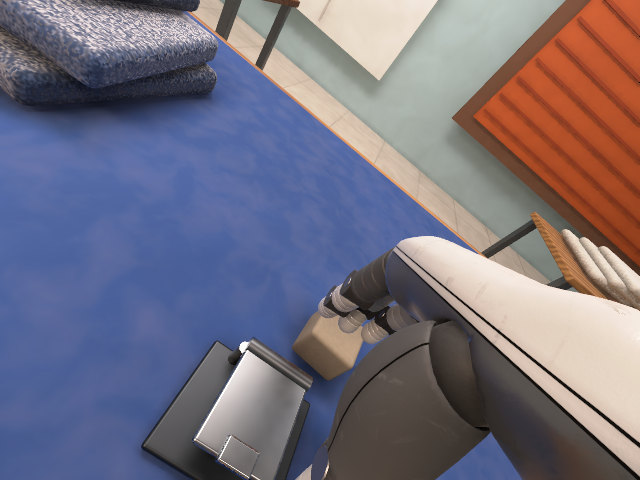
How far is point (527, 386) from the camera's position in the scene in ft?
0.228

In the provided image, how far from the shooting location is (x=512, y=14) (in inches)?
113.44

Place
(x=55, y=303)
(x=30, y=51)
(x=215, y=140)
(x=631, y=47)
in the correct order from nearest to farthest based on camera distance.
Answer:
1. (x=55, y=303)
2. (x=30, y=51)
3. (x=215, y=140)
4. (x=631, y=47)

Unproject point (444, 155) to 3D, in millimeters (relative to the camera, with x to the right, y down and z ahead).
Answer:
(1553, -1054, 3744)

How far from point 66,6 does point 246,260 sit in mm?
363

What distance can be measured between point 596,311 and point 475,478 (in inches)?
17.58

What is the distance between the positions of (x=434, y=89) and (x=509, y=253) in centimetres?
229.1

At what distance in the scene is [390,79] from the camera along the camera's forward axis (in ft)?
11.396

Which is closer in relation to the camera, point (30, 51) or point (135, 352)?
point (135, 352)

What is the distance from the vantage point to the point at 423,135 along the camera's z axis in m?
3.691

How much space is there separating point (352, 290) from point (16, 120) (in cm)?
40.9

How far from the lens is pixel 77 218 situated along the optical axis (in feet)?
0.991

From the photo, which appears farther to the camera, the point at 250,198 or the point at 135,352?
the point at 250,198

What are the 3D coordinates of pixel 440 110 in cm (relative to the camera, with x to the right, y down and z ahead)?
(140.2, -150.7, 349.3)

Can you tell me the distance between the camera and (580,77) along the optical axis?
284.5 cm

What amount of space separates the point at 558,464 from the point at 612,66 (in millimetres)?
4089

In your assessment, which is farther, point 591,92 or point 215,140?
point 591,92

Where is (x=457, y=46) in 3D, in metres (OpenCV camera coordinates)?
(1.435, -2.020, 3.133)

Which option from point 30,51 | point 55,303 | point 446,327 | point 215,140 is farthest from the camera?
point 215,140

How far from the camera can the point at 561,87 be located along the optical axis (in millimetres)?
2925

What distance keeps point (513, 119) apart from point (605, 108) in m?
0.768

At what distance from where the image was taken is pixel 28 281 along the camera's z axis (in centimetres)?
24.9

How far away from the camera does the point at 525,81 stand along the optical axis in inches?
117.39
